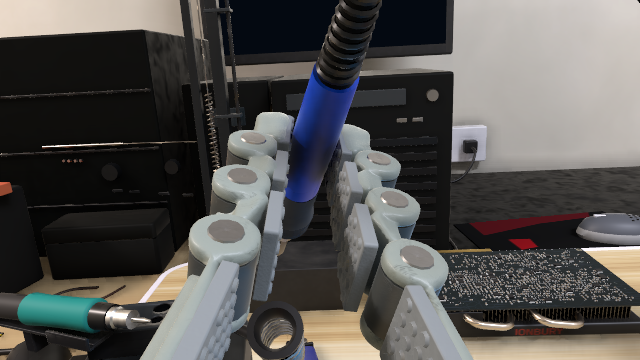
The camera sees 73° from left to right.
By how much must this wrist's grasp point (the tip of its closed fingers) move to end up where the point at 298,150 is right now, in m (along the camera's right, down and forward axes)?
(-0.004, -0.006, -0.002)

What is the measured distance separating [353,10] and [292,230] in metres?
0.121

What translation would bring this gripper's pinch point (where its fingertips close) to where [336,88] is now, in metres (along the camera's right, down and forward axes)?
(0.008, -0.021, -0.031)

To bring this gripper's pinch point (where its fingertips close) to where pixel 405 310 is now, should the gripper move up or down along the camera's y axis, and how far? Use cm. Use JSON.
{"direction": "down", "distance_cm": 3.0}

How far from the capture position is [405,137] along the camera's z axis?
1.840 ft

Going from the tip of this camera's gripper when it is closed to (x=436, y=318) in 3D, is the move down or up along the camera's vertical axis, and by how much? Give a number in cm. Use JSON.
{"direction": "down", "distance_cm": 3.0}

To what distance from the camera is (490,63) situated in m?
1.011

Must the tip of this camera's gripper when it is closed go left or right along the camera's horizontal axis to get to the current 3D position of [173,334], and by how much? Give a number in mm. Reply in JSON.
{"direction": "left", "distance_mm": 20}

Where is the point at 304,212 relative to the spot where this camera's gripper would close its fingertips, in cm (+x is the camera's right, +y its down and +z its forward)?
(-0.3, 1.8, 3.9)

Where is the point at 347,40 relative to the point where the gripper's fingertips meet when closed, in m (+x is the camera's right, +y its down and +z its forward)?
(0.010, -0.030, -0.045)

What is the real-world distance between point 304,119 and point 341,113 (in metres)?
0.013

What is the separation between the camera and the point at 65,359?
0.940 ft

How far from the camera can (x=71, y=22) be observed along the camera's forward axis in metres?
1.018

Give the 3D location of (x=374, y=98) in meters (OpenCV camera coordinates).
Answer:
(0.068, -0.102, 0.547)

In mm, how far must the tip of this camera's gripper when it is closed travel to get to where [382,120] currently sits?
421

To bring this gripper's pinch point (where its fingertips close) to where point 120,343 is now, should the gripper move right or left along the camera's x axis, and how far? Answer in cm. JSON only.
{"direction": "left", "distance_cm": 11.1}

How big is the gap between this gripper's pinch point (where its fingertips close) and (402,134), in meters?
0.428

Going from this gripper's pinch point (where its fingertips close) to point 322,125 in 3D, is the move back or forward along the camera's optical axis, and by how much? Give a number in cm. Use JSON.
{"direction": "back", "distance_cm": 1.8}

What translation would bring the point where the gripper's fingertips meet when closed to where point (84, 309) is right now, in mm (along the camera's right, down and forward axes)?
(-123, 73, 85)
